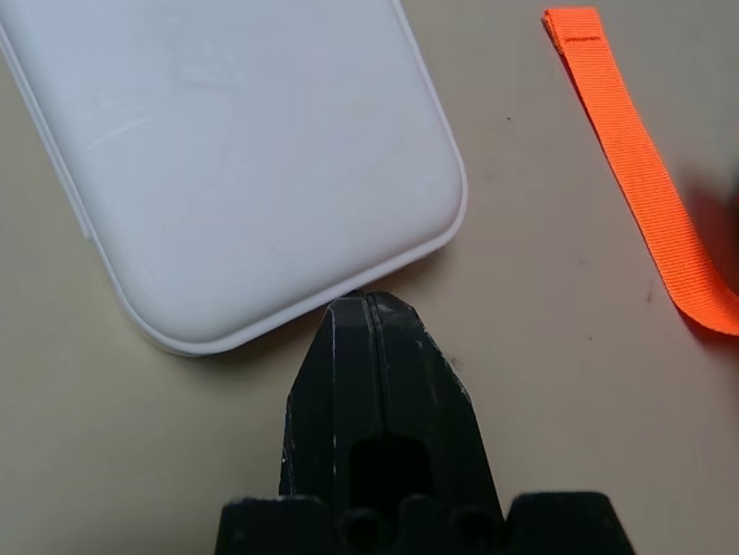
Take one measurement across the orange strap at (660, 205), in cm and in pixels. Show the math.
Actual size ≈ 13.6 cm
Endpoints: (559, 9), (725, 332)
Size in pixels = √((725 − 559)² + (332 − 9)²) = 363 px
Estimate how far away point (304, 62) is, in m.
0.124
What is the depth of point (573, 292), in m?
0.158
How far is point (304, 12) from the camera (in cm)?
13.1
